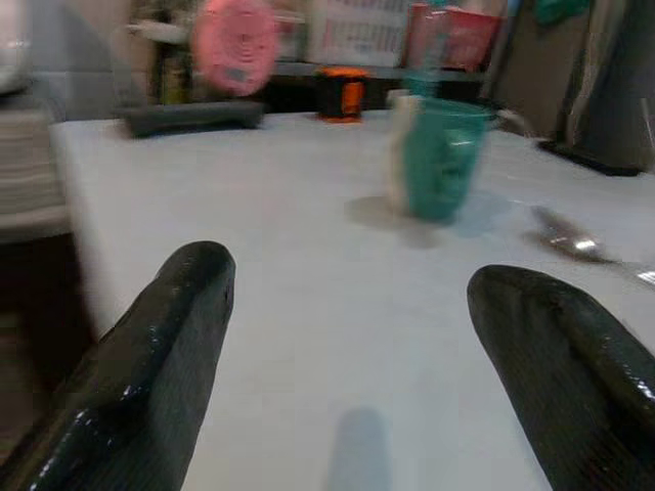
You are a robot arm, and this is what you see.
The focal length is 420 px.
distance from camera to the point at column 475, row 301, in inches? 4.1 in or so.
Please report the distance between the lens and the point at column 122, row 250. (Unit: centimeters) Estimated at 27.6 cm.
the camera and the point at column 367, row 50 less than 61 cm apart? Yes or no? No.
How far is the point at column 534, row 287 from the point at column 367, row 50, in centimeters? Estimated: 80.1 cm.
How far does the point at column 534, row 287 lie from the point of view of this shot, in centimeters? Close to 8.1 cm.
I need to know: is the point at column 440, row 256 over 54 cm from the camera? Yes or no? No.
